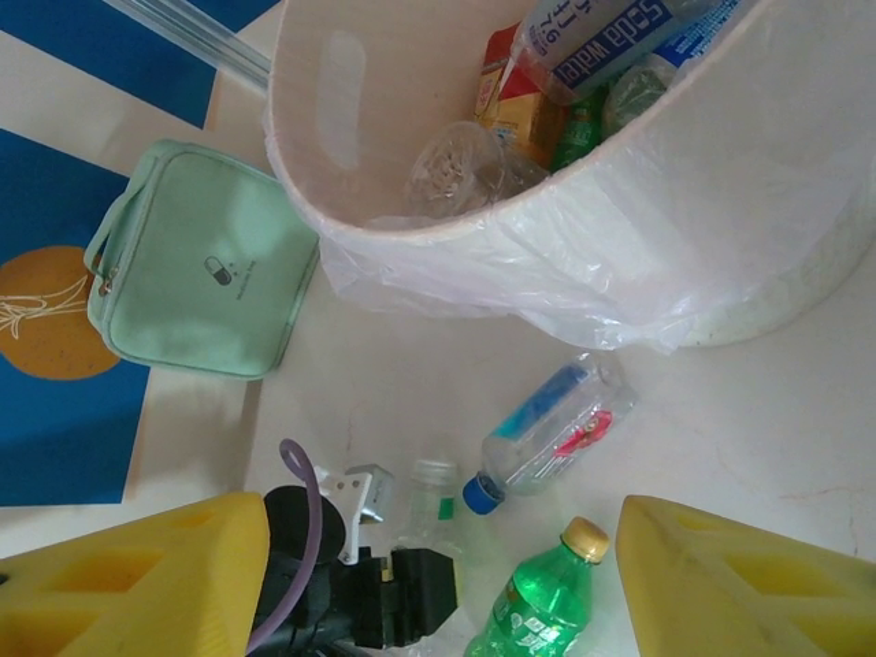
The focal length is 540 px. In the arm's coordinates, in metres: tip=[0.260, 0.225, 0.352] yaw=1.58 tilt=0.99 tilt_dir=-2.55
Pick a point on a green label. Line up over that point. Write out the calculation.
Green label: at (530, 630)
Going straight down, the gripper lands at: (777, 506)
Gap right in the picture ≈ -0.152 m
Gap up in the picture ≈ -0.083 m
Picture right, in the arm's axes = (cos(yaw), sin(yaw)) = (cos(1.58), sin(1.58)) = (-0.009, 1.000)
Picture up, in the arm's axes = (-sin(yaw), cos(yaw)) = (-1.000, -0.009)
Move = gap right × picture right + gap up × picture up = -0.152 × (-0.009, 1.000) + (-0.083) × (-1.000, -0.009) = (0.084, -0.151) m
New position = tip + move = (0.260, 0.225) + (0.084, -0.151) = (0.344, 0.074) m
Length of the move = √(0.084² + (-0.151)²) = 0.173 m
Lined up to begin with (within 0.02 m)? 0.173 ≥ 0.02, so no
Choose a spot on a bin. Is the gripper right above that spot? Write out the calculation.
Bin: at (713, 197)
Going straight down, the gripper lands at: (777, 506)
Gap right in the picture ≈ 0.036 m (measured parallel to the ground, though from here the point appears left of the landing spot)
Gap up in the picture ≈ 0.090 m
Picture right, in the arm's axes = (cos(yaw), sin(yaw)) = (cos(1.58), sin(1.58)) = (-0.009, 1.000)
Picture up, in the arm's axes = (-sin(yaw), cos(yaw)) = (-1.000, -0.009)
Move = gap right × picture right + gap up × picture up = 0.036 × (-0.009, 1.000) + 0.090 × (-1.000, -0.009) = (-0.090, 0.035) m
New position = tip + move = (0.260, 0.225) + (-0.090, 0.035) = (0.170, 0.260) m
Length of the move = √((-0.090)² + 0.035²) = 0.097 m
Lined up (within 0.02 m)? 0.097 ≥ 0.02, so no
